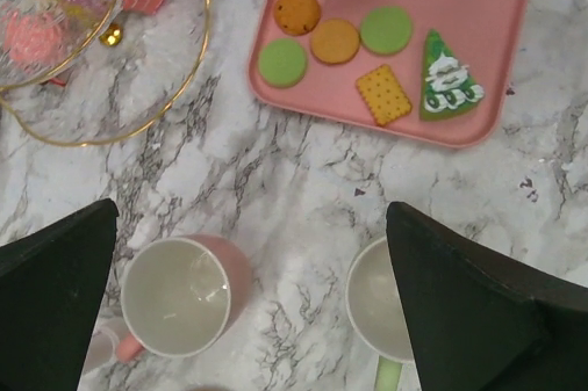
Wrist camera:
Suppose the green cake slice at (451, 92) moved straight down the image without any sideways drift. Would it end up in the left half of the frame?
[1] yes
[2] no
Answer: [2]
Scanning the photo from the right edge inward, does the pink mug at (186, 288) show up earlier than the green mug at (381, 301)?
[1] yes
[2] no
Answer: [2]
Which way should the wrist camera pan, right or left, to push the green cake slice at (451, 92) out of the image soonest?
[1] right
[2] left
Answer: [2]
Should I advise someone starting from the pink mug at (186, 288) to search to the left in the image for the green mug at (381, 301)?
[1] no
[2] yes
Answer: [1]
